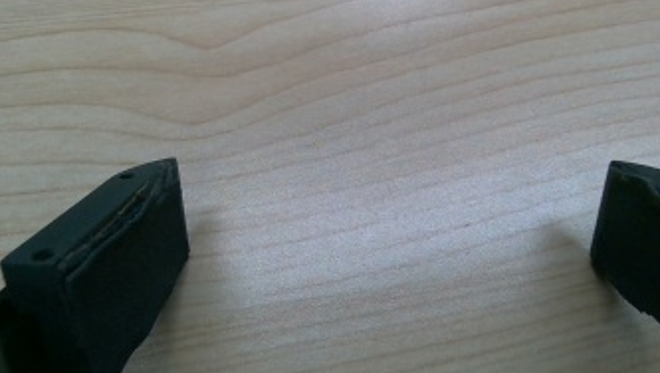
(1) Which of point (645, 133) or point (649, 372) is the shorter distance from the camera?
Solution: point (649, 372)
(2) Are the camera and point (343, 282) separated by more than 4 centimeters?
Solution: Yes.
(3) What's the range from the camera to point (597, 167)? (Unit: centimetres)
Solution: 10.3
(4) From where this photo was taken, how far away is point (587, 169)? (Unit: centimetres)
Solution: 10.3
(5) What depth would a depth sensor at the camera report for point (286, 94)? (Unit: centimetres)
Solution: 11.4
(6) Camera-to-point (266, 135) range? (Unit: centimetres)
Solution: 11.0
(7) Between point (645, 133) and point (587, 169), what's the distance? (Unit: centimetres)
Solution: 2.0
